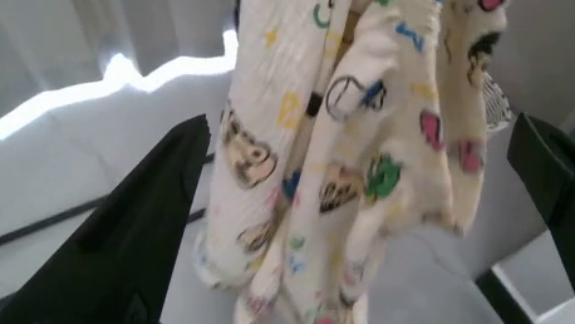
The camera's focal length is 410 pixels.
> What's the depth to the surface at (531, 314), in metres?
0.859 m
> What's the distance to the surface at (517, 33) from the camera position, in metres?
1.257 m
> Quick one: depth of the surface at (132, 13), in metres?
1.006 m
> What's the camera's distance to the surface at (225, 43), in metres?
1.190 m
